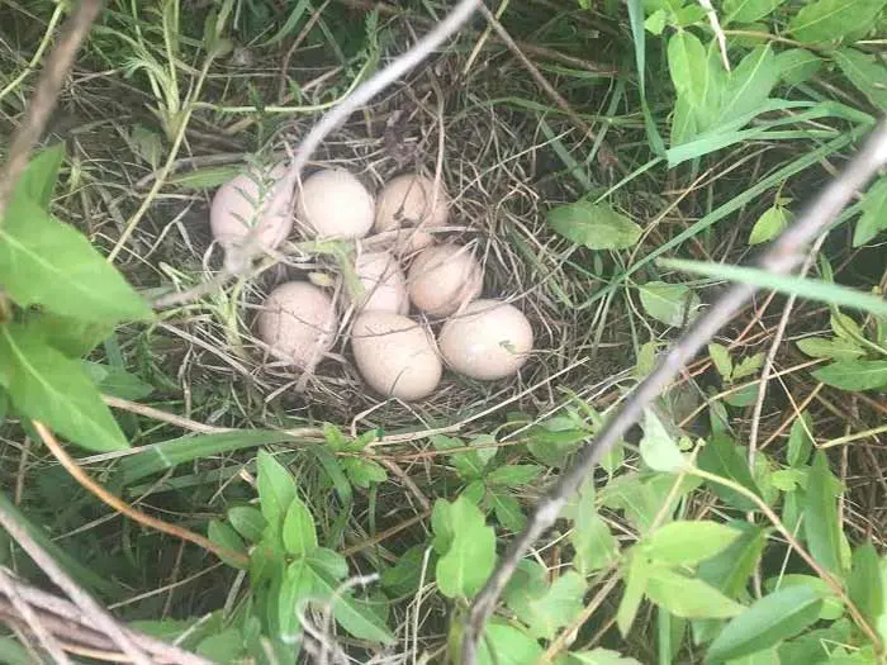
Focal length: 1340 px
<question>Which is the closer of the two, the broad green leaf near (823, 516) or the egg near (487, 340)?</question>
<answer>the broad green leaf</answer>
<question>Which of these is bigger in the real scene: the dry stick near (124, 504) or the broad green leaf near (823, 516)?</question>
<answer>the dry stick</answer>
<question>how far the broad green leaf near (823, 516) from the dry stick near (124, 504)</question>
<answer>15 inches</answer>
